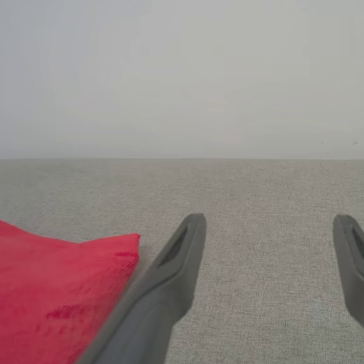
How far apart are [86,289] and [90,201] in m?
0.164

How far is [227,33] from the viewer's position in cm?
56.2

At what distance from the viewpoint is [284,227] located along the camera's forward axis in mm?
306

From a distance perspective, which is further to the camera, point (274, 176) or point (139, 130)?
point (139, 130)

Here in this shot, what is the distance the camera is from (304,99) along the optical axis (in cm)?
57.4

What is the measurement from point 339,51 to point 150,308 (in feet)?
1.900

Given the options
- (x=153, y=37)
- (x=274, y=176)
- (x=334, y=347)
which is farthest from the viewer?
(x=153, y=37)

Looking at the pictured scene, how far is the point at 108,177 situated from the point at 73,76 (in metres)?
0.314

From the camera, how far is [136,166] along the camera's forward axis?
497 millimetres

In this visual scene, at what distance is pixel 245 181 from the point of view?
0.400m

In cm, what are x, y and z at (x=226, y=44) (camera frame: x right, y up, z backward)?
(7.8, 24.7, -57.3)

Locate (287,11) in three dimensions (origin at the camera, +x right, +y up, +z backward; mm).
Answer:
(174, 291, -512)

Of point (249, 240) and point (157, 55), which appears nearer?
point (249, 240)

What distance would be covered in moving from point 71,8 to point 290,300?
24.39 inches

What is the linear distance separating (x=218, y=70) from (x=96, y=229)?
1.242 ft

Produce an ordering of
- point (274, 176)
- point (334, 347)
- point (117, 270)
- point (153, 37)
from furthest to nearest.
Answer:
point (153, 37), point (274, 176), point (117, 270), point (334, 347)

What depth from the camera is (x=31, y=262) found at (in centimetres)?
30.4

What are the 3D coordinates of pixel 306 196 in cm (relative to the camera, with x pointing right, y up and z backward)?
(13.8, -1.8, -34.6)

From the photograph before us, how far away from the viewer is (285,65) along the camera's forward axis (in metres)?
0.557

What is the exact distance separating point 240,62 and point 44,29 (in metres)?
0.369

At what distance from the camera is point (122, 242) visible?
30.8 centimetres

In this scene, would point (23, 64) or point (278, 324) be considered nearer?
point (278, 324)

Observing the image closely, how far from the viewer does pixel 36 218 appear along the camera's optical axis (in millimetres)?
413
